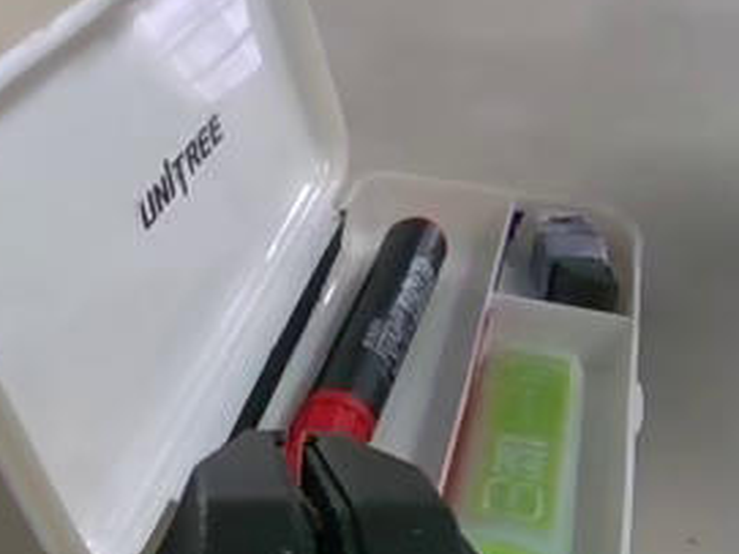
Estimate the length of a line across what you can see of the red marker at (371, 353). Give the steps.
Actual size: about 1.6 cm
Endpoints: (335, 335), (399, 367)
Size in pixels = sqrt((399 - 335)^2 + (367 - 335)^2) = 72 px
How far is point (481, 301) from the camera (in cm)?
26.1
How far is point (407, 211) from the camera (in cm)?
28.6
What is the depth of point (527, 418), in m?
0.22
